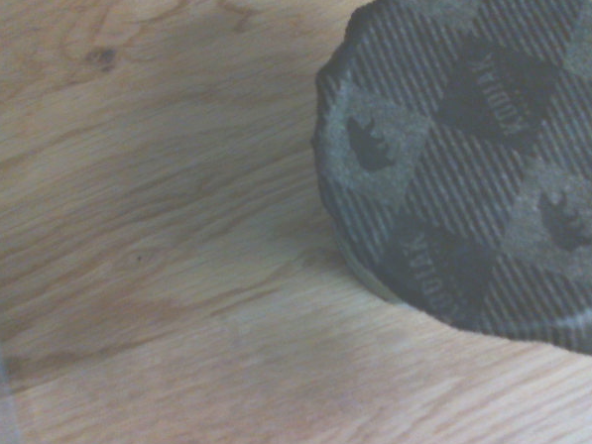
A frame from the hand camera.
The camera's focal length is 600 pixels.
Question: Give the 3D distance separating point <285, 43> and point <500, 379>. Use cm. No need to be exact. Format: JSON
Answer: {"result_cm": 15}

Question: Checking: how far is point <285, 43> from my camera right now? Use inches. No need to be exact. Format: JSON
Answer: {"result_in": 9}

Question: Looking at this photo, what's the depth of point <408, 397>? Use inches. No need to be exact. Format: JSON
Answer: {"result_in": 8}

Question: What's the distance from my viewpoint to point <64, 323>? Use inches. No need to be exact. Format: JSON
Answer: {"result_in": 9}

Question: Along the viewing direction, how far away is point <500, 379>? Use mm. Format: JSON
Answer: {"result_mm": 214}

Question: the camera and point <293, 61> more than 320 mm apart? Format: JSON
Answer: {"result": false}

